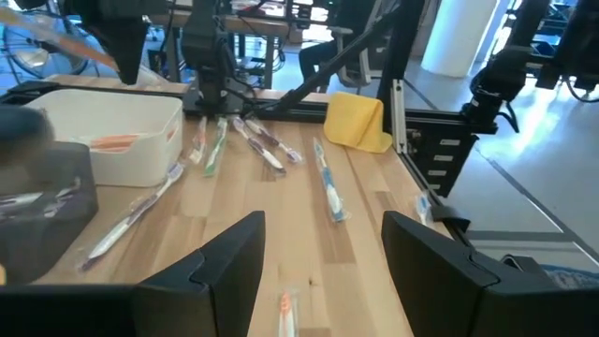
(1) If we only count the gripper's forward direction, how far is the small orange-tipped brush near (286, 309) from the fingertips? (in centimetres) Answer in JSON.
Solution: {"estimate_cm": 13.1}
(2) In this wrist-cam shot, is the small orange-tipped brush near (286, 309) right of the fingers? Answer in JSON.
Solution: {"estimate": false}
